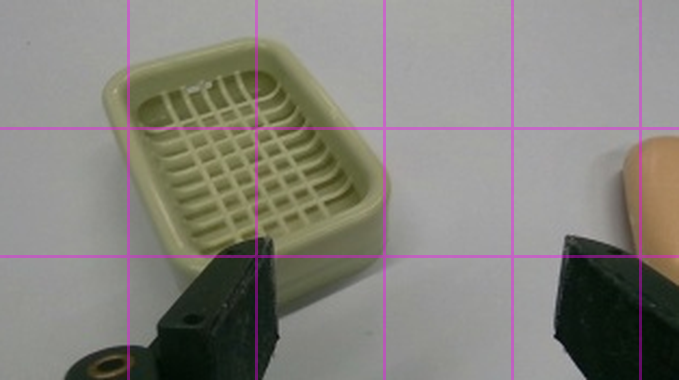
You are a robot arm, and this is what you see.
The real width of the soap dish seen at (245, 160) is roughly 8 centimeters.
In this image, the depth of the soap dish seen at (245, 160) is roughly 20 centimeters.
